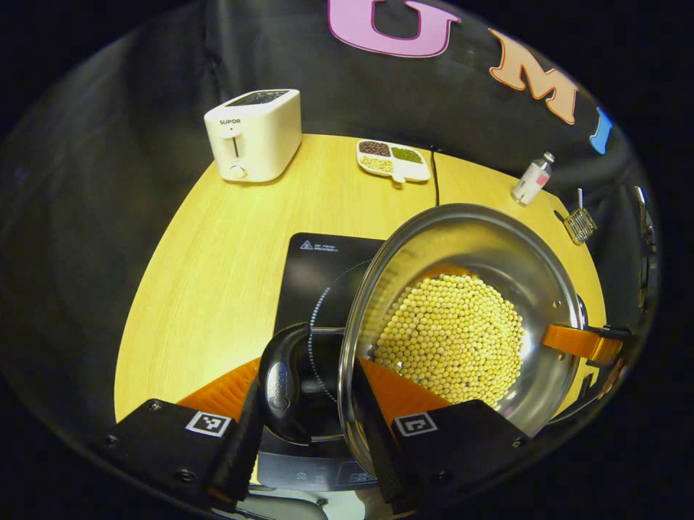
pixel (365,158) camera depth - 44.7 centimeters
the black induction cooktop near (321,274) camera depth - 23.2 centimeters
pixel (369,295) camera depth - 13.0 centimeters
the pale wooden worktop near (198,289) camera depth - 26.2 centimeters
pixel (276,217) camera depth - 34.8 centimeters
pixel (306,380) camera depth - 16.0 centimeters
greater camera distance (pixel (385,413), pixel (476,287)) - Pixel (476,287)
